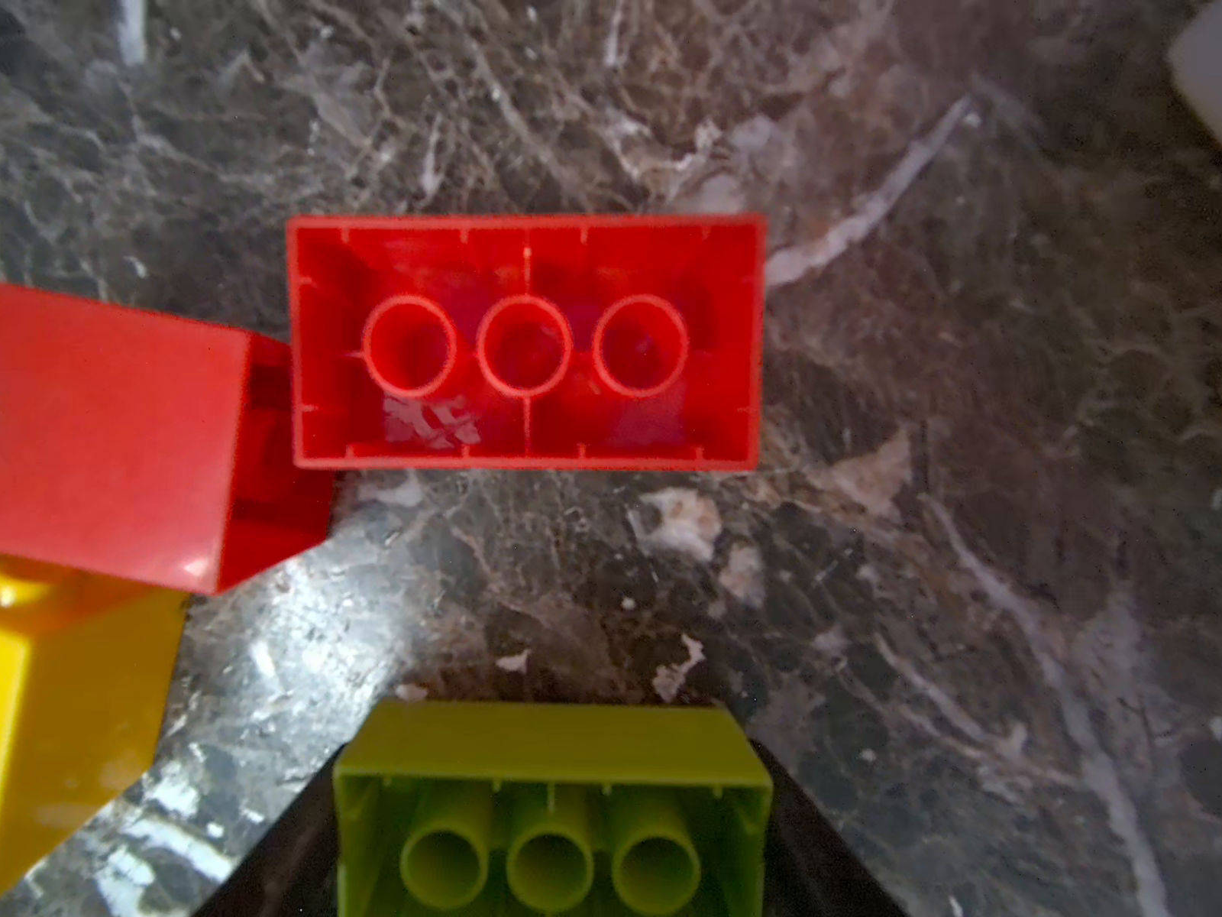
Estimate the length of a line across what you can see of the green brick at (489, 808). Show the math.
Physical size ≈ 6.4 cm
Opposite edges: (337, 808), (769, 808)
Size in pixels = 769 − 337 = 432 px
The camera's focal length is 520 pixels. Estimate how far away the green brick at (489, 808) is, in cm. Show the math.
Distance = focal length × physical size / size in pixels = 520 × 6.4 / 432 = 7.7 cm
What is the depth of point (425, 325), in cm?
7.9
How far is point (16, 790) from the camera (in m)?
0.07
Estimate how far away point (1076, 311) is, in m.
0.09
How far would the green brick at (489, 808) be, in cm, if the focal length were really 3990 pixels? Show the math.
Distance = focal length × physical size / size in pixels = 3990 × 6.4 / 432 = 59.1 cm
